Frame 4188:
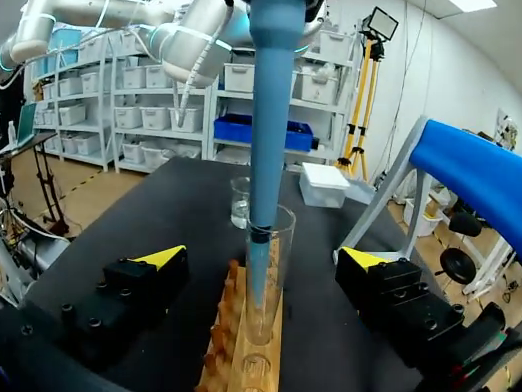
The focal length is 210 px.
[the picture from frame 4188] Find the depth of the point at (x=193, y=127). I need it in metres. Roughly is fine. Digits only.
1.8
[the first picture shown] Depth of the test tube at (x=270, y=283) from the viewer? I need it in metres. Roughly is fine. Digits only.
0.1
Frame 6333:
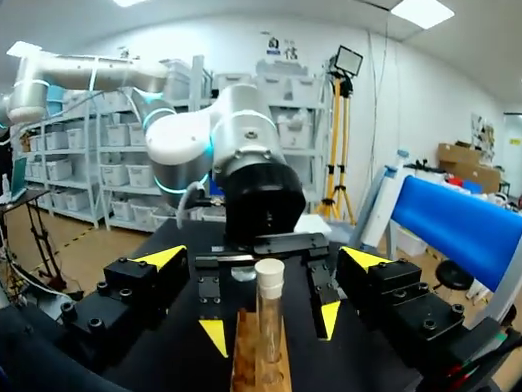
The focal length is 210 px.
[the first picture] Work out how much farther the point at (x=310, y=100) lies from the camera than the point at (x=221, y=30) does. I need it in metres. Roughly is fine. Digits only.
1.3
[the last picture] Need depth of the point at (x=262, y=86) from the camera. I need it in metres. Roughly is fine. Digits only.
1.7
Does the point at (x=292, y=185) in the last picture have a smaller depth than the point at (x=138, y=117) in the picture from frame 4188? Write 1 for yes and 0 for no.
1
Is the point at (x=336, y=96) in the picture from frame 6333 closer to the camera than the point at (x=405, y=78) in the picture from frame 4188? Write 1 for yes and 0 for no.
1
